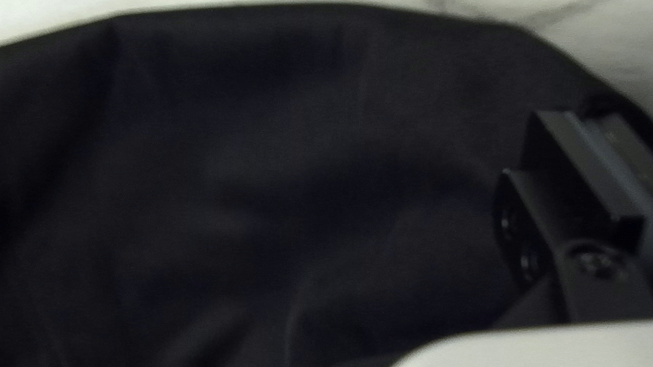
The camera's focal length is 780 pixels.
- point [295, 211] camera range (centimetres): 28.1
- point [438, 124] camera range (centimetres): 24.8
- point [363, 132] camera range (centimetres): 25.9
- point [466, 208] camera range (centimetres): 25.8
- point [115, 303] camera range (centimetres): 32.5
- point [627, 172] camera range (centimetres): 13.5
